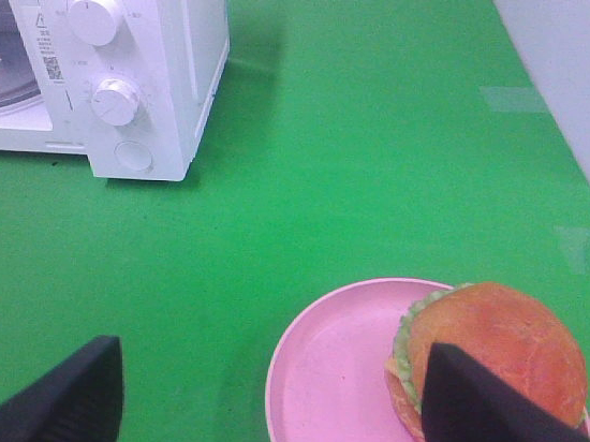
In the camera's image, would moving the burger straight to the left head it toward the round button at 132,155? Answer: Yes.
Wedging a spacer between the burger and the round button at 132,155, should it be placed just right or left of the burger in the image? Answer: Left.
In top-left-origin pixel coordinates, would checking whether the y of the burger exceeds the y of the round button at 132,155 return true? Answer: Yes.
